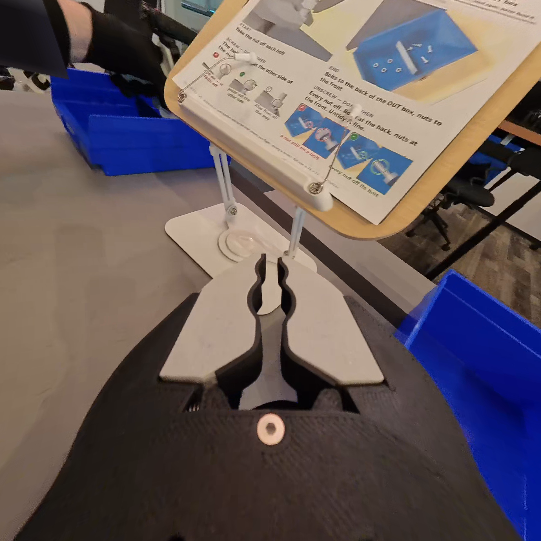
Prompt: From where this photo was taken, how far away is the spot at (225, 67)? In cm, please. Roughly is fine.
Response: Estimated at 26 centimeters.

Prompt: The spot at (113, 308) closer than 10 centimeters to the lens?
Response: No

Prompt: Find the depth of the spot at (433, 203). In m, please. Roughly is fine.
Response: It's roughly 3.16 meters from the lens.

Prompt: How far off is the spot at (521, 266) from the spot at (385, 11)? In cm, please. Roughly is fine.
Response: The distance is about 358 centimeters.

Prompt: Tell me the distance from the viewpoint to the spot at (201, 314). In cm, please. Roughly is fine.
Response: Estimated at 9 centimeters.

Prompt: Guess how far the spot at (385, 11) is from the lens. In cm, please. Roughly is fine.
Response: Roughly 22 centimeters from the viewpoint.

